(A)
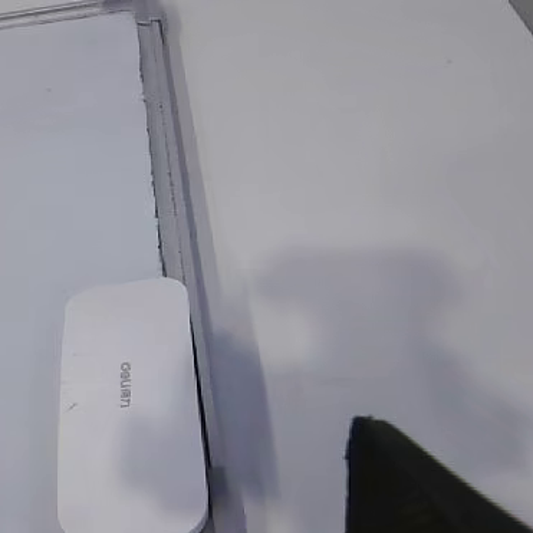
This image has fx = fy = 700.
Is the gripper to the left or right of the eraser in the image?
right

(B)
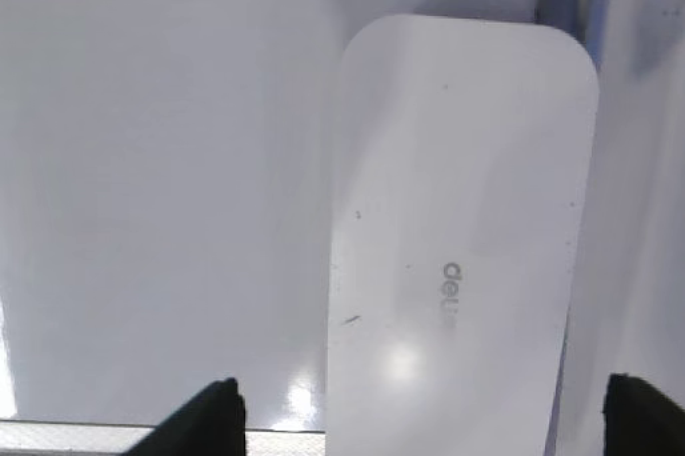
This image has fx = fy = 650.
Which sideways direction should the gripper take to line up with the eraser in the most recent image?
right

